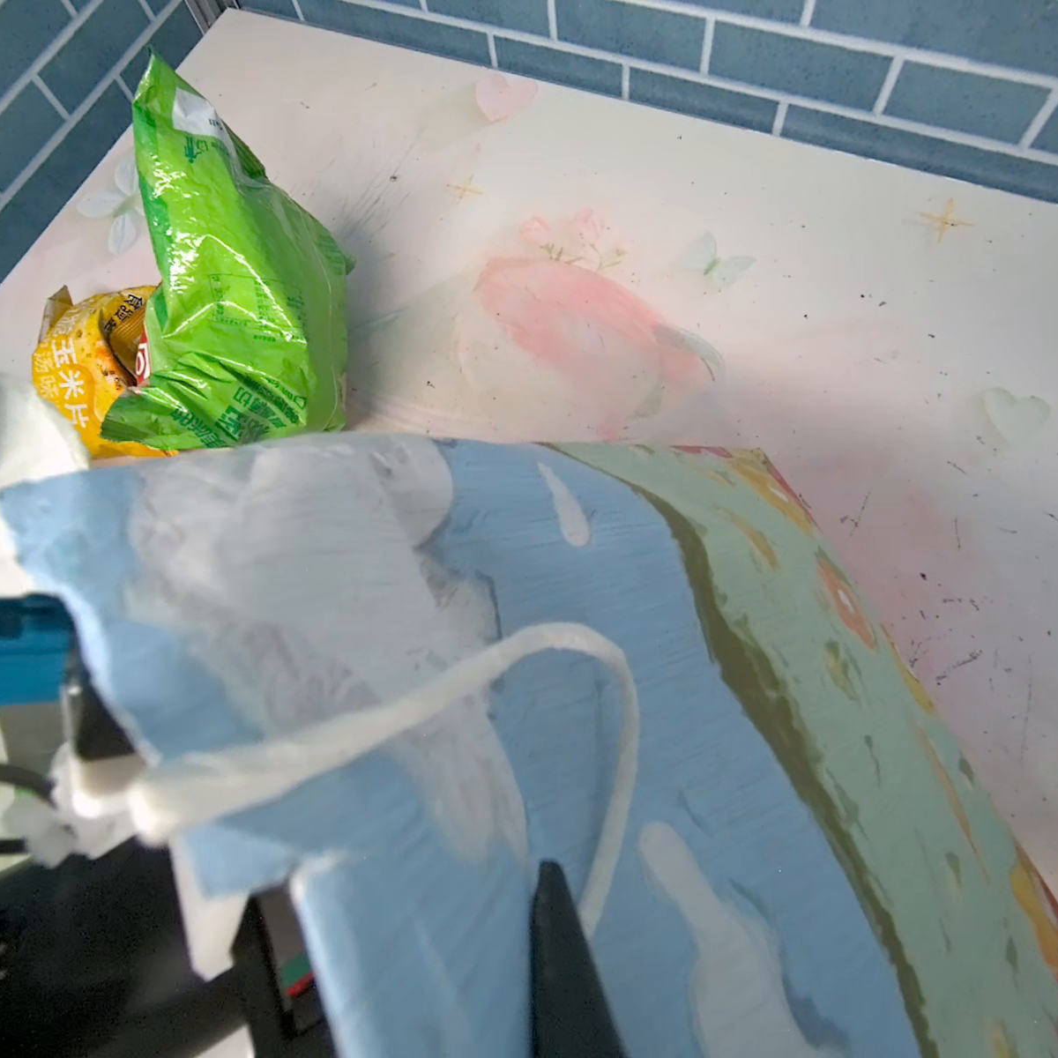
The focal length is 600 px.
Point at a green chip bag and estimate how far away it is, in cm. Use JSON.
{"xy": [250, 302], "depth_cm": 31.5}
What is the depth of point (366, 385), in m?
0.411
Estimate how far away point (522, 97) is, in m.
0.482
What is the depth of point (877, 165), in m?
0.414
